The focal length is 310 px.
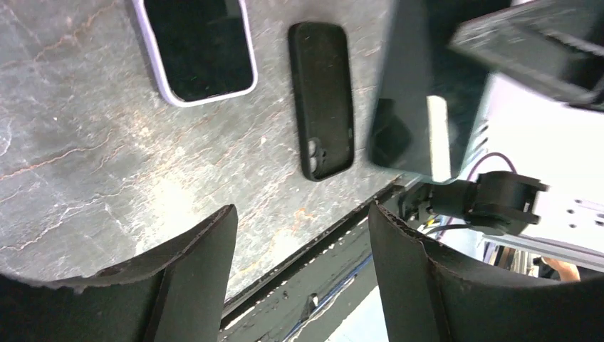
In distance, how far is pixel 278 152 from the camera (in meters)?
0.288

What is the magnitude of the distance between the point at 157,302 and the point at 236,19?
0.215m

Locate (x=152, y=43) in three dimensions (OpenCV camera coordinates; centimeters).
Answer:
(-9.6, -8.0, 18.9)

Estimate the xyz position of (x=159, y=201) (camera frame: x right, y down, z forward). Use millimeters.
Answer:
(-105, 21, 218)

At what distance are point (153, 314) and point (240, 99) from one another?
20.8cm

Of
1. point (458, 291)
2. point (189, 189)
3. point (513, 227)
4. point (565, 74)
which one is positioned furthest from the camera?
point (513, 227)

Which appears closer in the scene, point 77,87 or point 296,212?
point 77,87

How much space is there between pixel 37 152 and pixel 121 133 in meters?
0.043

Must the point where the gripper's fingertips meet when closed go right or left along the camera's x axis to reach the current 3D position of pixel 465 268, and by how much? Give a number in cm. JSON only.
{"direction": "right", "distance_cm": 3.9}

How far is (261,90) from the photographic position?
0.266m

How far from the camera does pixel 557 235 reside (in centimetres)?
39.3

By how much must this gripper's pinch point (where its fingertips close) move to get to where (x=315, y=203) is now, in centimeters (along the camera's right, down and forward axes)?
(1.1, 1.6, 18.4)

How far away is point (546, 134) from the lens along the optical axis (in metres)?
0.621

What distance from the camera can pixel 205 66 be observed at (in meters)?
0.215

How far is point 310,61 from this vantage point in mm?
295

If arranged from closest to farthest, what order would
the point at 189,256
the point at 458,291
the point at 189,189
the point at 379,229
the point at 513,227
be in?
the point at 458,291 < the point at 189,256 < the point at 379,229 < the point at 189,189 < the point at 513,227

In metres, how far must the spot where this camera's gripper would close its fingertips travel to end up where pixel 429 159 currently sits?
0.105

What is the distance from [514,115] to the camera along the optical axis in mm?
646

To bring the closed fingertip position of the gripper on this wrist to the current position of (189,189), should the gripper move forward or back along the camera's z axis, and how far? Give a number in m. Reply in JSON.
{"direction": "forward", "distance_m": 0.083}

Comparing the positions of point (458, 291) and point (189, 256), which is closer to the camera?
point (458, 291)

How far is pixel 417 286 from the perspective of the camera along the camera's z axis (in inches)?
3.29

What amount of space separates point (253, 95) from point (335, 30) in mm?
123

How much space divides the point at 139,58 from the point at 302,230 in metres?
0.213

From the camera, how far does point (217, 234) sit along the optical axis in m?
0.112

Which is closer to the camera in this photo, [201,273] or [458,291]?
[458,291]

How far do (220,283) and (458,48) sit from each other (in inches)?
7.41

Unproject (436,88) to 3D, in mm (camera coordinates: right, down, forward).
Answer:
(84, -54, 198)
